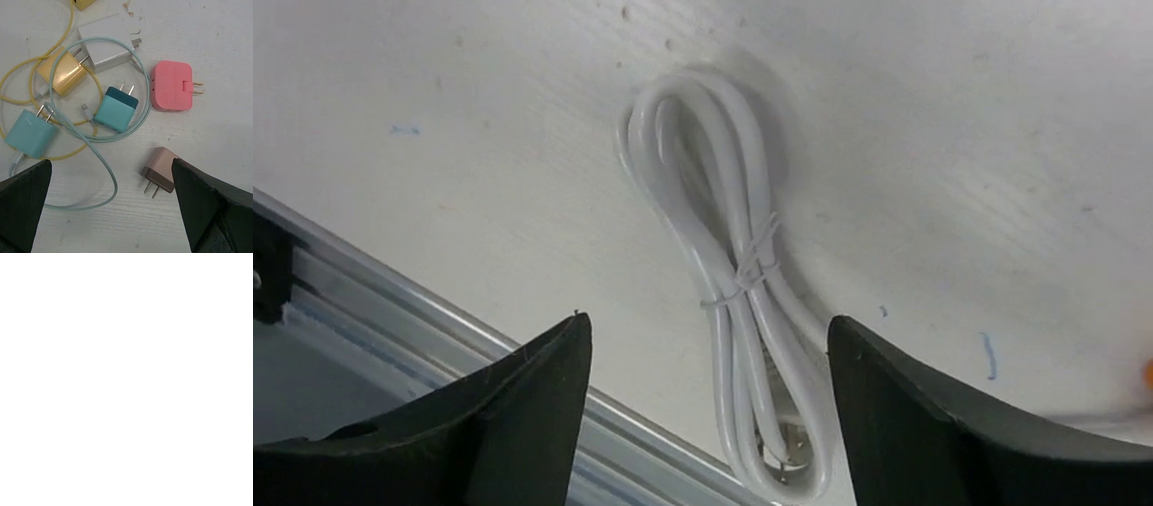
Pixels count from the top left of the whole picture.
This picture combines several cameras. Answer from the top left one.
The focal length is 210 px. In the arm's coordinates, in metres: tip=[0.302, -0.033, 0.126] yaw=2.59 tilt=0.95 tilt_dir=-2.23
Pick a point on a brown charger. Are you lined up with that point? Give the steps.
Brown charger: at (160, 171)
Going straight down, the gripper lands at: (102, 156)
Offset right in the picture: about 0.068 m
Offset up in the picture: about -0.018 m
Picture right, in the arm's axes = (cos(yaw), sin(yaw)) = (cos(2.59), sin(2.59)) = (-0.852, 0.524)
Picture up, in the arm's axes = (-sin(yaw), cos(yaw)) = (-0.524, -0.852)
Move = offset right * picture right + offset up * picture up = 0.068 * (-0.852, 0.524) + (-0.018) * (-0.524, -0.852) = (-0.049, 0.051) m
Target = tip + move = (0.302, -0.033) + (-0.049, 0.051) = (0.253, 0.018) m
Distance to move = sqrt((-0.049)^2 + 0.051^2) = 0.071 m
Lined up (within 0.02 m)? 0.071 >= 0.02, so no
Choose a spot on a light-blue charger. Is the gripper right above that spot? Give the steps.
Light-blue charger: at (32, 133)
Going straight down, the gripper lands at: (102, 156)
Offset right in the picture: about -0.078 m
Offset up in the picture: about 0.025 m
Picture right, in the arm's axes = (cos(yaw), sin(yaw)) = (cos(2.59), sin(2.59)) = (-0.852, 0.524)
Picture up, in the arm's axes = (-sin(yaw), cos(yaw)) = (-0.524, -0.852)
Move = offset right * picture right + offset up * picture up = -0.078 * (-0.852, 0.524) + 0.025 * (-0.524, -0.852) = (0.053, -0.062) m
Target = tip + move = (0.302, -0.033) + (0.053, -0.062) = (0.355, -0.095) m
Distance to move = sqrt(0.053^2 + (-0.062)^2) = 0.082 m
Lined up (within 0.02 m)? 0.082 >= 0.02, so no
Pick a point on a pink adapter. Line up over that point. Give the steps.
Pink adapter: at (172, 85)
Going straight down, the gripper lands at: (102, 156)
Offset right in the picture: about 0.088 m
Offset up in the picture: about 0.092 m
Picture right, in the arm's axes = (cos(yaw), sin(yaw)) = (cos(2.59), sin(2.59)) = (-0.852, 0.524)
Picture up, in the arm's axes = (-sin(yaw), cos(yaw)) = (-0.524, -0.852)
Move = offset right * picture right + offset up * picture up = 0.088 * (-0.852, 0.524) + 0.092 * (-0.524, -0.852) = (-0.123, -0.032) m
Target = tip + move = (0.302, -0.033) + (-0.123, -0.032) = (0.179, -0.065) m
Distance to move = sqrt((-0.123)^2 + (-0.032)^2) = 0.127 m
Lined up before moving (within 0.02 m)? 0.127 >= 0.02, so no
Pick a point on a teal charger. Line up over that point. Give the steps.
Teal charger: at (116, 109)
Going straight down, the gripper lands at: (102, 156)
Offset right in the picture: about 0.015 m
Offset up in the picture: about 0.056 m
Picture right, in the arm's axes = (cos(yaw), sin(yaw)) = (cos(2.59), sin(2.59)) = (-0.852, 0.524)
Picture up, in the arm's axes = (-sin(yaw), cos(yaw)) = (-0.524, -0.852)
Move = offset right * picture right + offset up * picture up = 0.015 * (-0.852, 0.524) + 0.056 * (-0.524, -0.852) = (-0.042, -0.040) m
Target = tip + move = (0.302, -0.033) + (-0.042, -0.040) = (0.260, -0.073) m
Distance to move = sqrt((-0.042)^2 + (-0.040)^2) = 0.058 m
Lined up before moving (within 0.02 m)? 0.058 >= 0.02, so no
